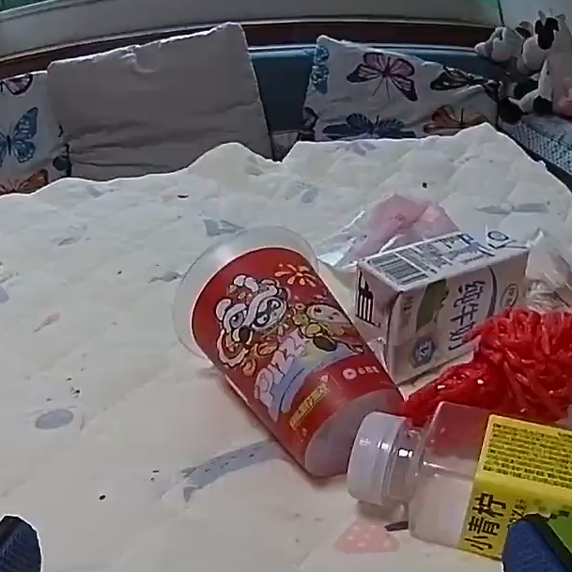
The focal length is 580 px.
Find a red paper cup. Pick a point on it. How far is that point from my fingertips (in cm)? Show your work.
Where the fingertips would meet: pixel (264, 509), depth ≈ 13.1 cm
Red paper cup: pixel (255, 307), depth ≈ 27.6 cm
Ahead = object depth − fingertip depth = 27.6 − 13.1 = 14.5 cm
Right of the fingertips ≈ -0.5 cm
Down from the fingertips ≈ -5.9 cm
Straight-line distance = √(ahead² + right² + down²) = √(14.5² + (-0.5)² + (-5.9)²) = 15.7 cm
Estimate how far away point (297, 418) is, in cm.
24.9
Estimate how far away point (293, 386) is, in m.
0.252
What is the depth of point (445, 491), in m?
0.214
